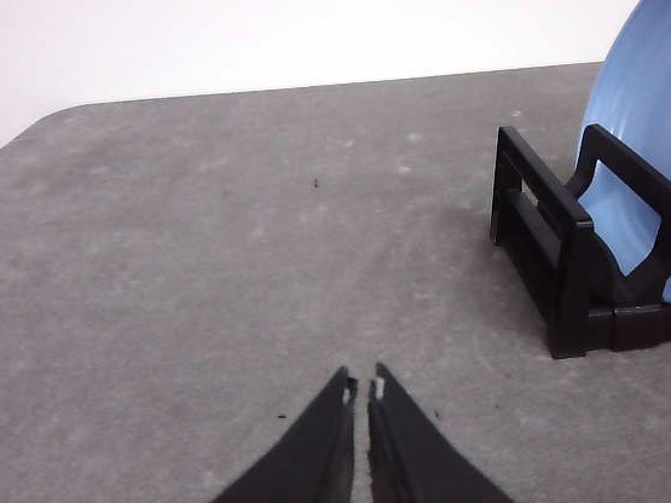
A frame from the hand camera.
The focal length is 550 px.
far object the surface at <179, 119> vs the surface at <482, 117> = surface at <179, 119>
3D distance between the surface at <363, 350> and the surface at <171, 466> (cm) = 10.8
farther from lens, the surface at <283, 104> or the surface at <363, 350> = surface at <283, 104>
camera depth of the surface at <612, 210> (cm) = 33.6
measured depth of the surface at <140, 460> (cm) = 25.4
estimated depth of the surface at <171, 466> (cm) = 24.9
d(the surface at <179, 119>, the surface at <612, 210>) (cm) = 49.7
